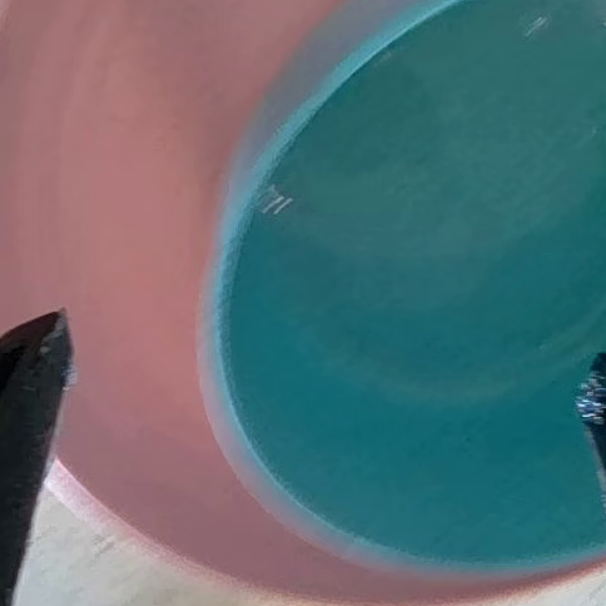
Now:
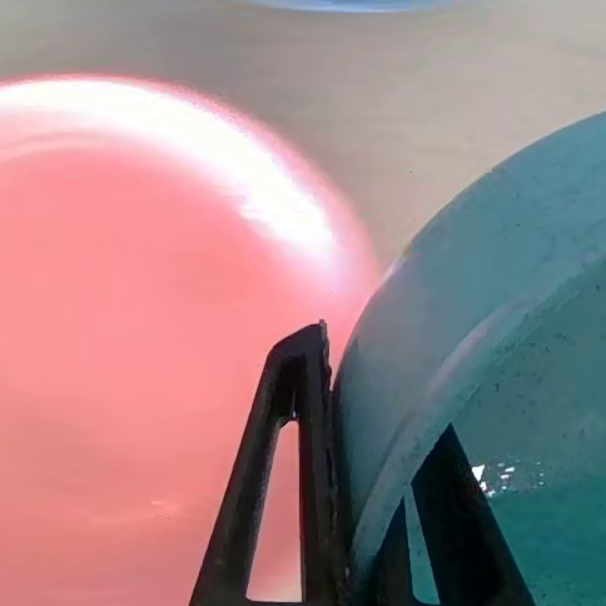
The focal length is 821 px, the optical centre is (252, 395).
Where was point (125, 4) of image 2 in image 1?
out of view
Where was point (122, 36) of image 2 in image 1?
out of view
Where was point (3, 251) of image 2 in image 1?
out of view
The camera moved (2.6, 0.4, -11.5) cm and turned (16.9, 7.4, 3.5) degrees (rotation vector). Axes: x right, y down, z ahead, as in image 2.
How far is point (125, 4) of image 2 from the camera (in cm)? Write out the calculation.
Same point in image 1: out of view, so can't triangulate
Depth ≈ 26.9 cm
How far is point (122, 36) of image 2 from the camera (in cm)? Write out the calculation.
Same point in image 1: out of view, so can't triangulate
Depth ≈ 27.2 cm
